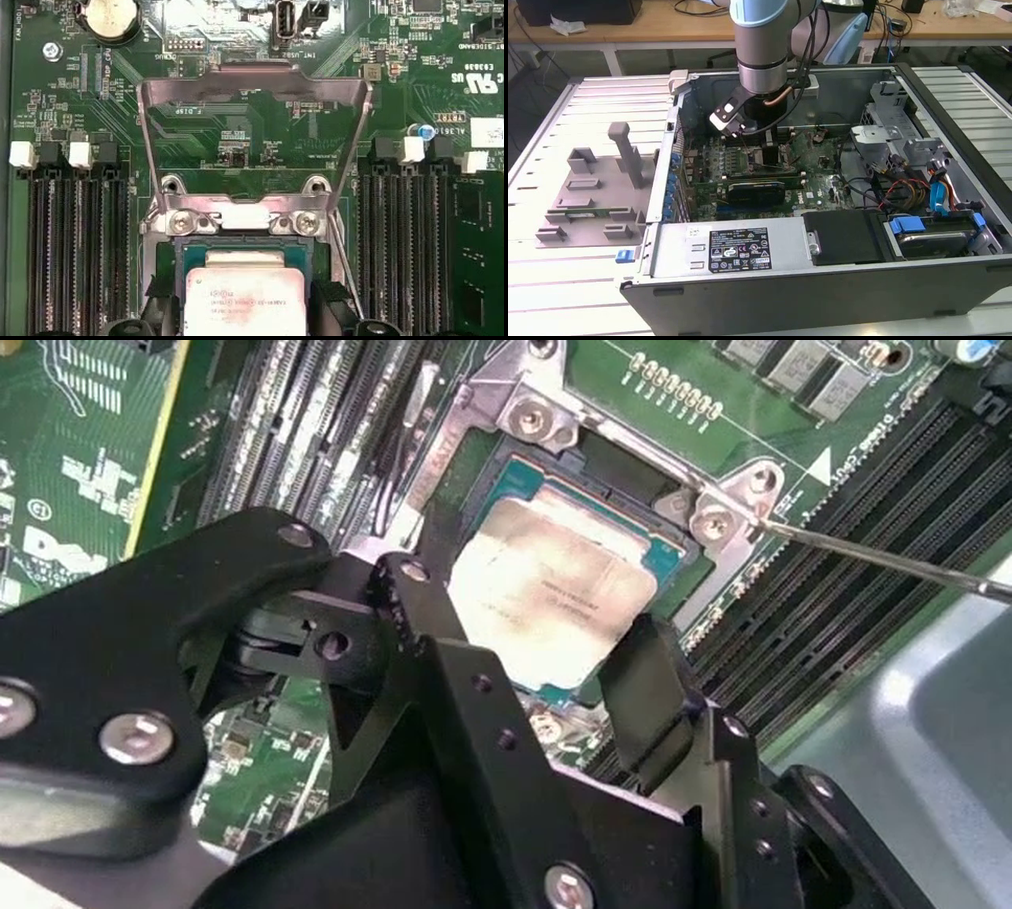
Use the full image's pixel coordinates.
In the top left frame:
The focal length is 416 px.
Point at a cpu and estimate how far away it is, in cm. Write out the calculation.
Location: (245, 320)
Endpoints: (184, 321), (305, 321)
Size in pixels = 305 - 184 = 121 px
Physical size: about 4.3 cm
Depth = focal length * physical size / size in pixels = 416 * 4.3 / 121 = 14.8 cm
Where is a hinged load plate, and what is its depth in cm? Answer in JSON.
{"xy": [255, 76], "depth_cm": 11.0}
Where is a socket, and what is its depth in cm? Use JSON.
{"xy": [237, 244], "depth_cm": 15.3}
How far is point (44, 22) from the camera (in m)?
0.162
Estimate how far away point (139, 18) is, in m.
0.159
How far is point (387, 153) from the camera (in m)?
0.141
